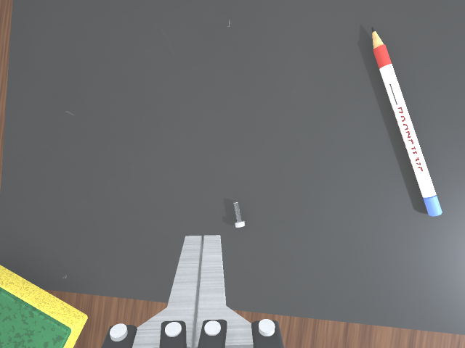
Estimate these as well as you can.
the pen up/down from approach axis (gripper frame) ... up: 1.7 cm
forward gap from the gripper tips along the approach axis to the bolt ... 10.5 cm
horizontal and vertical TCP correction for the sponge ... left: 13.4 cm / down: 11.3 cm
the bolt lateral side relative to the gripper ... right
required vertical end effector shift to point (94,276), wrist frame ... down: 10.6 cm
forward reach from fingertips to the pen ... 11.7 cm
the pen lateral displacement relative to the gripper ... right: 14.3 cm
